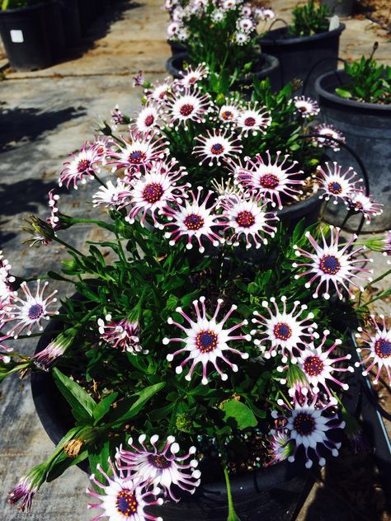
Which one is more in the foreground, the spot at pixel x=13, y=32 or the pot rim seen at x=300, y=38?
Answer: The nearer one is the pot rim seen at x=300, y=38.
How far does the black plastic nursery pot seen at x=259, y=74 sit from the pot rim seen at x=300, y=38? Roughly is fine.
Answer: I'd say 0.3 m.
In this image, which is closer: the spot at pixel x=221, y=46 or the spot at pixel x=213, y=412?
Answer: The spot at pixel x=213, y=412 is in front.
